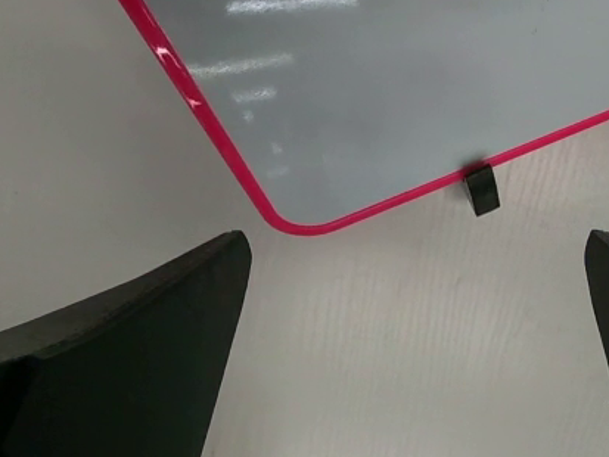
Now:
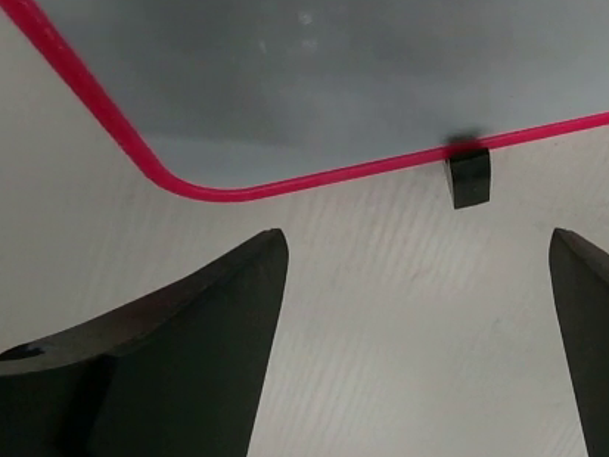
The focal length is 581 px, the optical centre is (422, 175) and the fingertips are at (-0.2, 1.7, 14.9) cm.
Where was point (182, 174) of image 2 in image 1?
[287, 216]
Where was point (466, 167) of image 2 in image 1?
[476, 179]
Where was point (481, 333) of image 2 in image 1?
[517, 319]
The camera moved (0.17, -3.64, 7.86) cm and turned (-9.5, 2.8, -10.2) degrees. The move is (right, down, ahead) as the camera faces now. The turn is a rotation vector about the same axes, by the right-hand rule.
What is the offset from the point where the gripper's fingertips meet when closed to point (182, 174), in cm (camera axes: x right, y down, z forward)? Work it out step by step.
Match in image 1: (287, 216)
Lens distortion: small
With the camera's turn undone = (287, 216) rotated by (9.5, -2.8, 10.2) degrees = (259, 92)
Disparity in y = 92 − 174 = -82 px
Pixels from centre = 92 − 175 = -83 px
Depth = (focal length × move down − pixels from centre × move ahead) ÷ disparity = (581 × (-3.64) − (-83) × 7.86) ÷ (-82) = (-2114.84 − (-652.38)) ÷ (-82) = -1462.46 ÷ (-82) = 17.8 cm
Right of the camera = (x − centre x) × depth ÷ focal length = (182 − 422) × 17.8 ÷ 581 = -7.4 cm
Down from the camera = (y − centre y) × depth ÷ focal length = (174 − 175) × 17.8 ÷ 581 = 0.0 cm
From the fingertips = (right, down, depth) − fingertips = (-7.4, 0.0, 17.8) − (-0.2, 1.7, 14.9) = (-7.2, -1.7, 2.9) cm
Is that point where the fingertips would close? no
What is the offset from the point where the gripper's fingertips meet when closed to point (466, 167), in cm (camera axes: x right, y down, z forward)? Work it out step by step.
Match in image 1: (476, 179)
Lens distortion: small
With the camera's turn undone = (476, 179) rotated by (9.5, -2.8, 10.2) degrees = (455, 90)
Disparity in y = 90 − 167 = -77 px
Pixels from centre = 90 − 175 = -85 px
Depth = (focal length × move down − pixels from centre × move ahead) ÷ disparity = (581 × (-3.64) − (-85) × 7.86) ÷ (-77) = (-2114.84 − (-668.1)) ÷ (-77) = -1446.74 ÷ (-77) = 18.8 cm
Right of the camera = (x − centre x) × depth ÷ focal length = (466 − 422) × 18.8 ÷ 581 = 1.4 cm
Down from the camera = (y − centre y) × depth ÷ focal length = (167 − 175) × 18.8 ÷ 581 = -0.3 cm
From the fingertips = (right, down, depth) − fingertips = (1.4, -0.3, 18.8) − (-0.2, 1.7, 14.9) = (1.6, -2.0, 3.9) cm
Is that point where the fingertips would close? no
